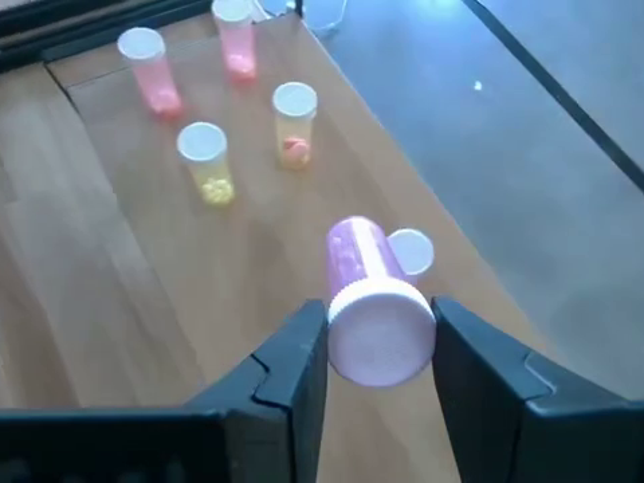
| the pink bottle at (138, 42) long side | 6.4 cm. |
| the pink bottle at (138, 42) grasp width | 2.3 cm. |
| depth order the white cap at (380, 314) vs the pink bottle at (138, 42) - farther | The pink bottle. |
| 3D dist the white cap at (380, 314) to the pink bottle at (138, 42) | 27.0 cm. |
